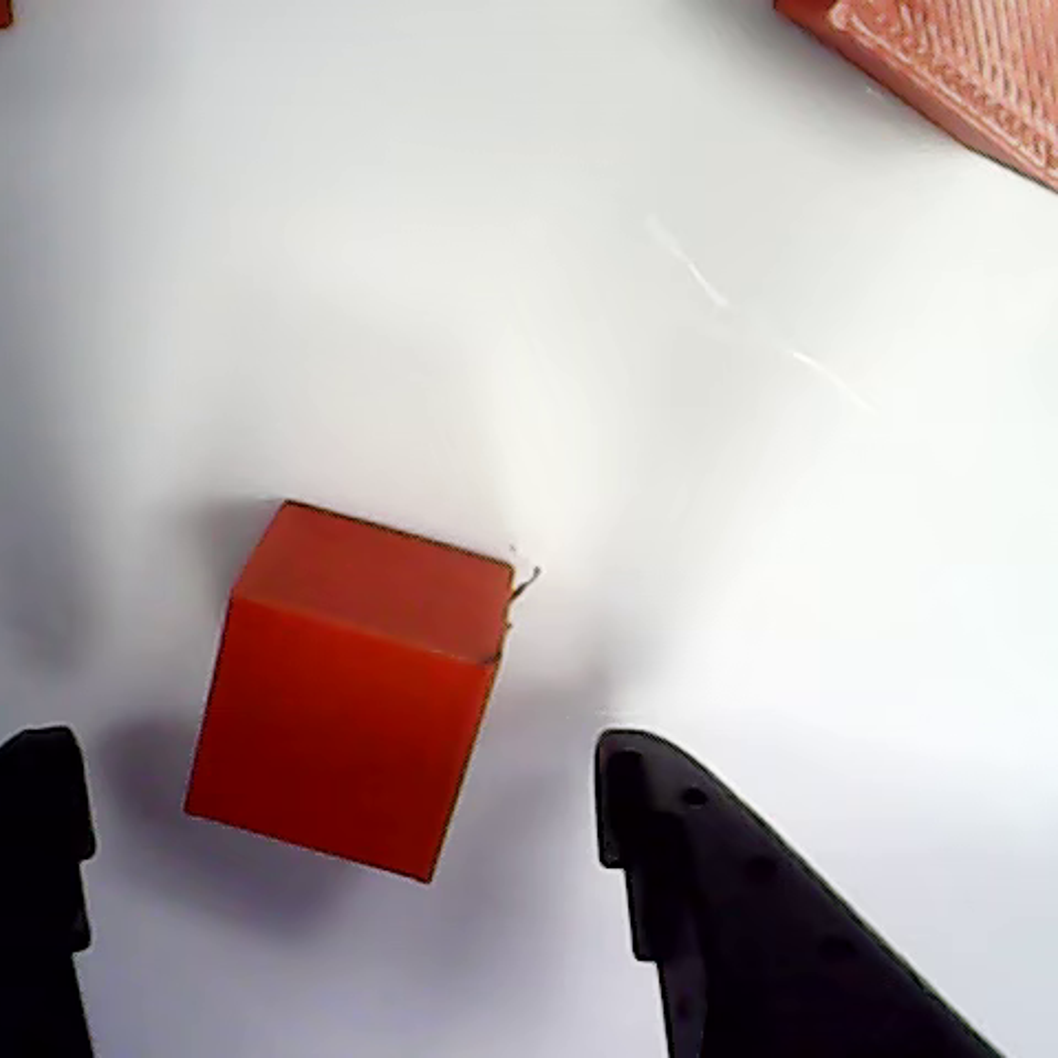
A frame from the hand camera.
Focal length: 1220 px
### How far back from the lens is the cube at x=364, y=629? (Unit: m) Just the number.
0.086

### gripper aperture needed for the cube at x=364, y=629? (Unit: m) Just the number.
0.019

